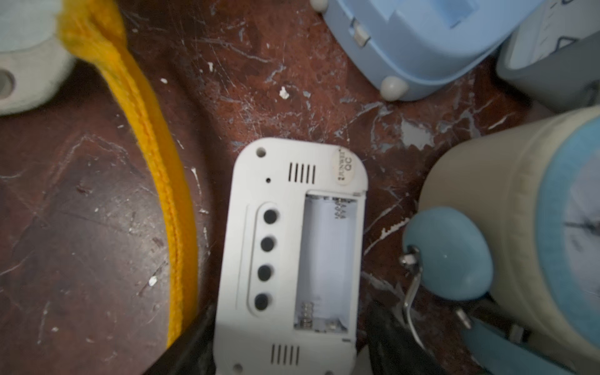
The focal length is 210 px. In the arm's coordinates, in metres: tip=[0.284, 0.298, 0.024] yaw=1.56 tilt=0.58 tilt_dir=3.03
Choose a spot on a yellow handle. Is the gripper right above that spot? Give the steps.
Yellow handle: at (171, 182)
Going straight down, the gripper lands at: (295, 308)
Error right in the picture ≈ -0.051 m
Error up in the picture ≈ 0.050 m
Picture right, in the arm's axes = (cos(yaw), sin(yaw)) = (cos(1.56), sin(1.56)) = (0.011, 1.000)
Picture up, in the arm's axes = (-sin(yaw), cos(yaw)) = (-1.000, 0.011)
Move = error right × picture right + error up × picture up = -0.051 × (0.011, 1.000) + 0.050 × (-1.000, 0.011) = (-0.051, -0.050) m
Goal = tip + move = (0.284, 0.298) + (-0.051, -0.050) = (0.233, 0.248) m
Length of the move = √((-0.051)² + (-0.050)²) = 0.071 m
Lined up (within 0.02 m)? 0.071 ≥ 0.02, so no
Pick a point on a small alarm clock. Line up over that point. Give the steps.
Small alarm clock: at (292, 242)
Going straight down, the gripper lands at: (295, 308)
Error right in the picture ≈ -0.002 m
Error up in the picture ≈ 0.029 m
Picture right, in the arm's axes = (cos(yaw), sin(yaw)) = (cos(1.56), sin(1.56)) = (0.011, 1.000)
Picture up, in the arm's axes = (-sin(yaw), cos(yaw)) = (-1.000, 0.011)
Move = error right × picture right + error up × picture up = -0.002 × (0.011, 1.000) + 0.029 × (-1.000, 0.011) = (-0.029, -0.002) m
Goal = tip + move = (0.284, 0.298) + (-0.029, -0.002) = (0.255, 0.296) m
Length of the move = √((-0.029)² + (-0.002)²) = 0.029 m
Lined up to begin with (within 0.02 m)? 0.029 ≥ 0.02, so no
